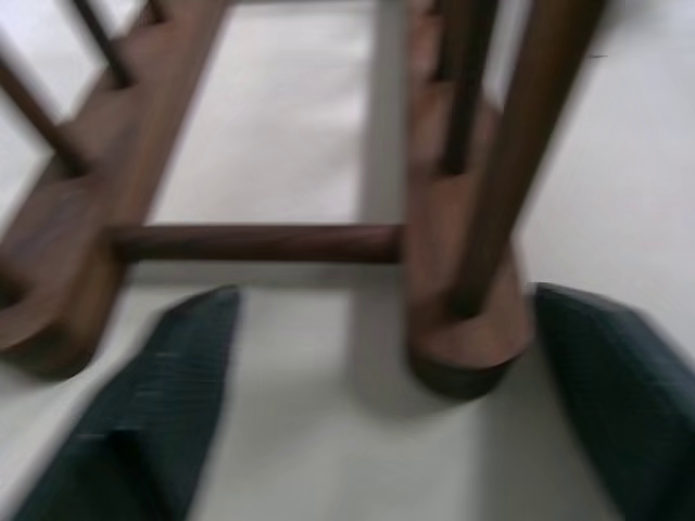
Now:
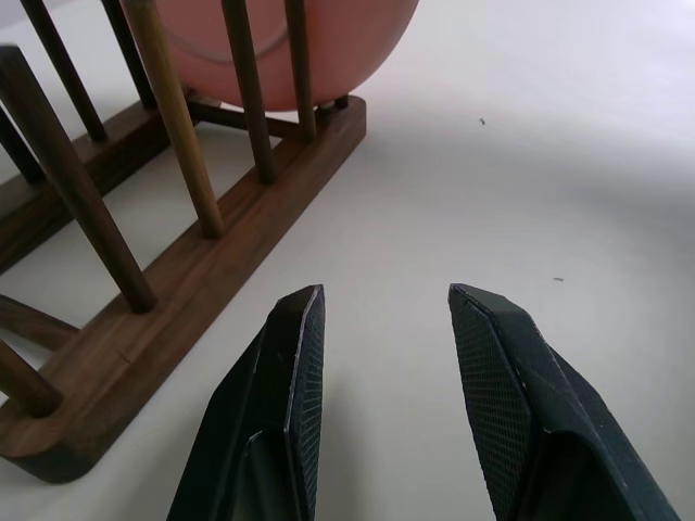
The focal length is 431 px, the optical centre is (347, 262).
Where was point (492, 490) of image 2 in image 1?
on the gripper
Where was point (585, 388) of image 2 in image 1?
on the gripper
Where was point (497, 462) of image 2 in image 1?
on the gripper
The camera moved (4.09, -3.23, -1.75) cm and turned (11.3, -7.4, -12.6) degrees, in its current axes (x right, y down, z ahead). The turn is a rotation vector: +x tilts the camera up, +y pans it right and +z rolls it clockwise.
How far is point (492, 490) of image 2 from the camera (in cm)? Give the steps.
Same point in image 1: it moves with the camera, so can't triangulate
Depth by eye ≈ 7.7 cm
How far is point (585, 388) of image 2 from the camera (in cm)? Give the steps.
Same point in image 1: it moves with the camera, so can't triangulate
Depth by eye ≈ 6.7 cm
